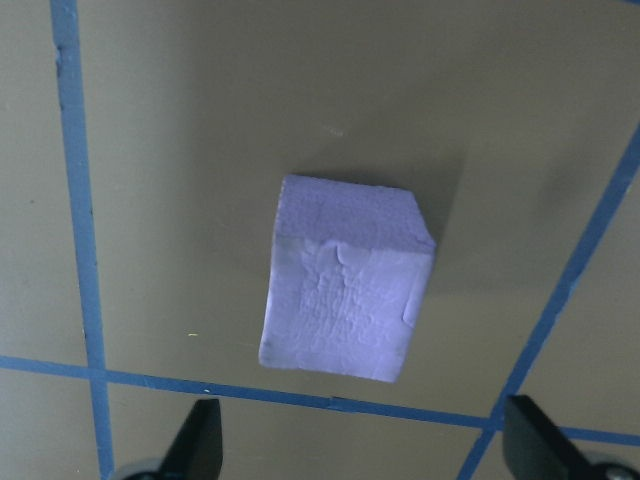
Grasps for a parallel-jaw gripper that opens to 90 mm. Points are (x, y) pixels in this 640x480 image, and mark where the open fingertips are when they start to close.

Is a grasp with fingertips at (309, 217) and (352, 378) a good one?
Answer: No

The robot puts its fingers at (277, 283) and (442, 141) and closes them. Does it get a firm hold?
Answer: No

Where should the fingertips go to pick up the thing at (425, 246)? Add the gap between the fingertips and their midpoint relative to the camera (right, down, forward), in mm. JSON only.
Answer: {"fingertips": [[246, 257], [431, 281]], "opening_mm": 77, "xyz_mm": [6, 14, 192]}

